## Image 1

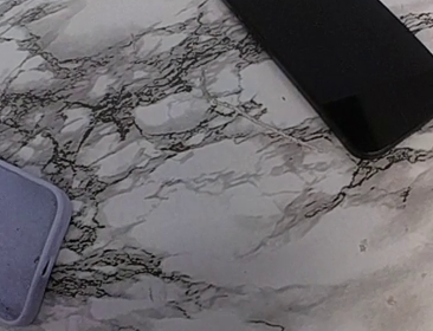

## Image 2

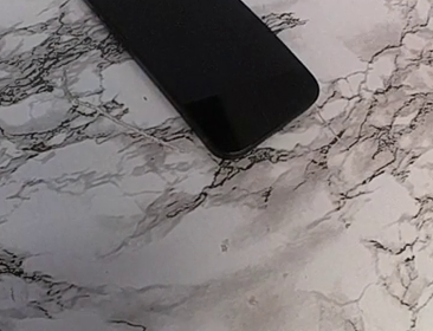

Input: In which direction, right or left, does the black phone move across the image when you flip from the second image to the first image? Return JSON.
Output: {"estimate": "right"}
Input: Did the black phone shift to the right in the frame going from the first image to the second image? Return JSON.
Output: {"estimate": "no"}
